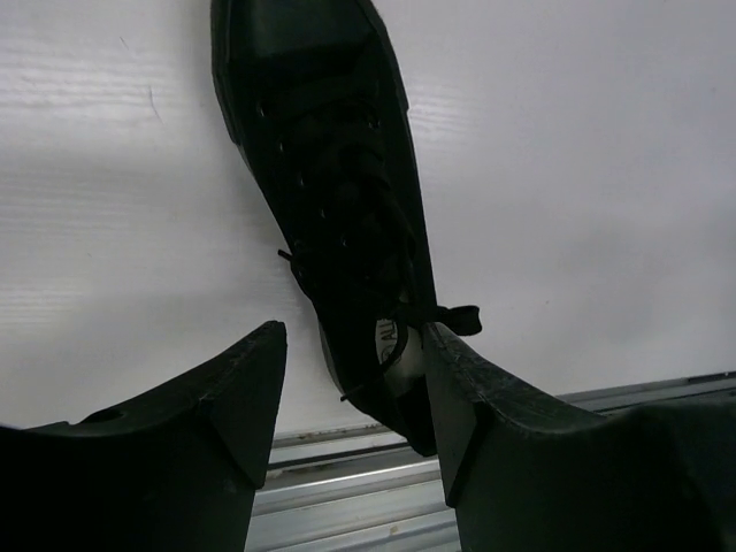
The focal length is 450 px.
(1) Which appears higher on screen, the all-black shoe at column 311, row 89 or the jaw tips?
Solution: In the photo, the all-black shoe at column 311, row 89 appears higher than the jaw tips.
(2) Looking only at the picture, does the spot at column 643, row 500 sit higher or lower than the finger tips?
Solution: The spot at column 643, row 500 is lower in the picture.
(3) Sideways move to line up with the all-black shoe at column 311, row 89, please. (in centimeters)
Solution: Should be 1.9 centimeters to the left.
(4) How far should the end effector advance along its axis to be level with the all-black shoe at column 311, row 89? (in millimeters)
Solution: About 100 millimeters along the axis.
